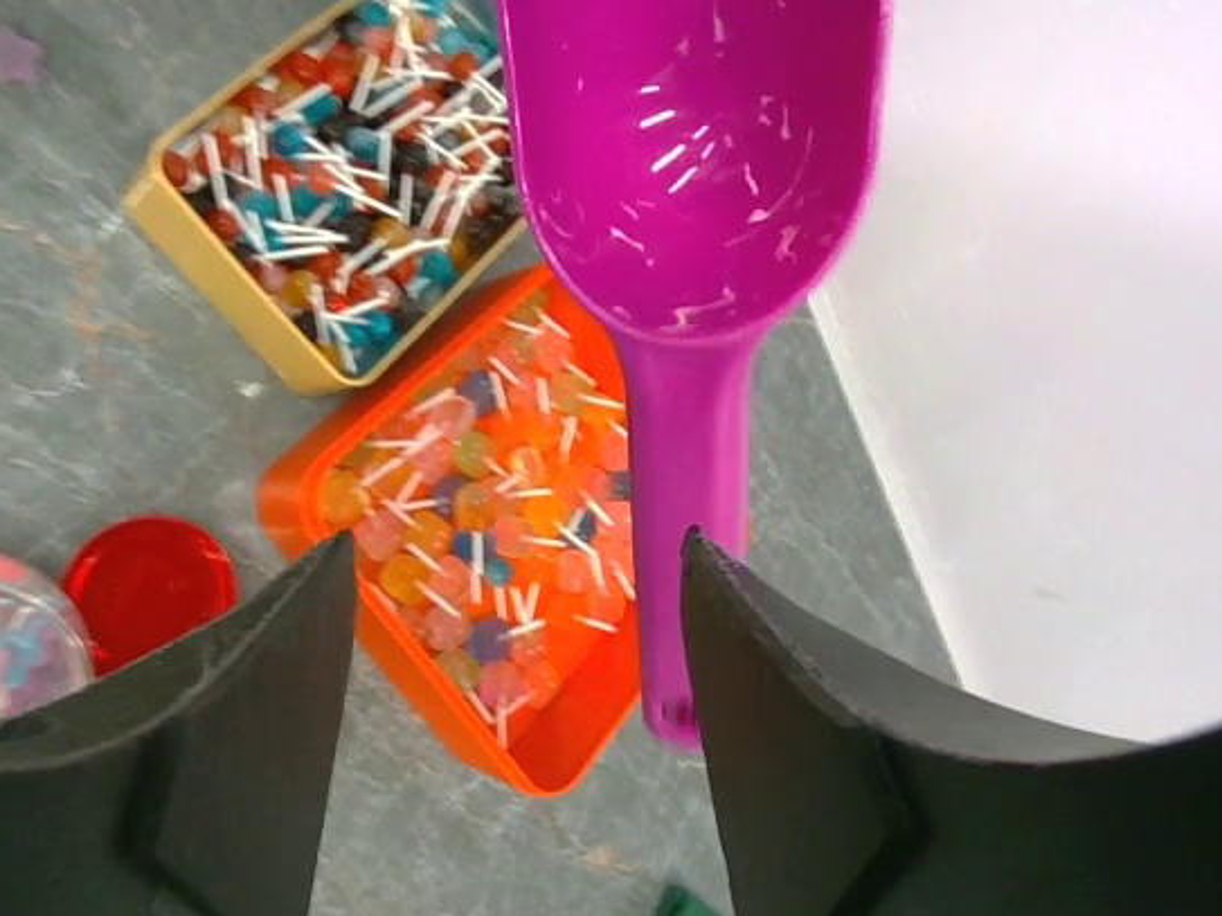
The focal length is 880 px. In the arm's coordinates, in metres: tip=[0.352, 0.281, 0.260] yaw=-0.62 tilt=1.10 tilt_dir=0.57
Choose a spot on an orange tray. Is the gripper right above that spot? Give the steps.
Orange tray: at (556, 741)
Where the gripper would land: (159, 546)
Error right in the image ≈ 0.174 m
Error up in the image ≈ -0.093 m
Image right, in the arm's axes = (cos(yaw), sin(yaw)) = (cos(-0.62), sin(-0.62)) = (0.814, -0.581)
Image up, in the arm's axes = (-sin(yaw), cos(yaw)) = (0.581, 0.814)
Move = error right × image right + error up × image up = 0.174 × (0.814, -0.581) + (-0.093) × (0.581, 0.814) = (0.088, -0.177) m
New position = tip + move = (0.352, 0.281) + (0.088, -0.177) = (0.440, 0.104) m
Distance to move = √(0.088² + (-0.177)²) = 0.198 m
Lined up (within 0.02 m)? 0.198 ≥ 0.02, so no
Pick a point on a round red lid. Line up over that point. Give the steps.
Round red lid: at (151, 579)
Where the gripper would land: (159, 546)
Error right in the image ≈ -0.002 m
Error up in the image ≈ -0.013 m
Image right, in the arm's axes = (cos(yaw), sin(yaw)) = (cos(-0.62), sin(-0.62)) = (0.814, -0.581)
Image up, in the arm's axes = (-sin(yaw), cos(yaw)) = (0.581, 0.814)
Move = error right × image right + error up × image up = -0.002 × (0.814, -0.581) + (-0.013) × (0.581, 0.814) = (-0.009, -0.009) m
New position = tip + move = (0.352, 0.281) + (-0.009, -0.009) = (0.343, 0.272) m
Distance to move = √((-0.009)² + (-0.009)²) = 0.013 m
Already lined up (within 0.02 m)? 0.013 < 0.02, so yes
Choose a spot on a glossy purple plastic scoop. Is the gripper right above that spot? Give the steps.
Glossy purple plastic scoop: at (696, 32)
Where the gripper would land: (159, 546)
Error right in the image ≈ 0.018 m
Error up in the image ≈ 0.088 m
Image right, in the arm's axes = (cos(yaw), sin(yaw)) = (cos(-0.62), sin(-0.62)) = (0.814, -0.581)
Image up, in the arm's axes = (-sin(yaw), cos(yaw)) = (0.581, 0.814)
Move = error right × image right + error up × image up = 0.018 × (0.814, -0.581) + 0.088 × (0.581, 0.814) = (0.066, 0.061) m
New position = tip + move = (0.352, 0.281) + (0.066, 0.061) = (0.418, 0.342) m
Distance to move = √(0.066² + 0.061²) = 0.090 m
Lined up (within 0.02 m)? 0.090 ≥ 0.02, so no
